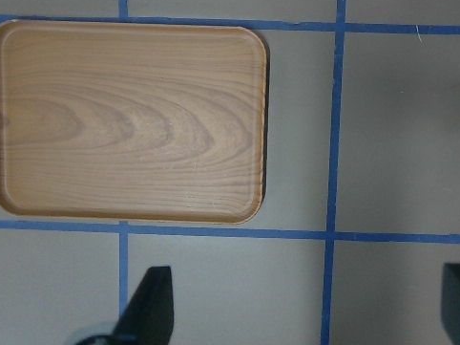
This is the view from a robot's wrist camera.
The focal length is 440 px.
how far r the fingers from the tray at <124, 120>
15.5in.

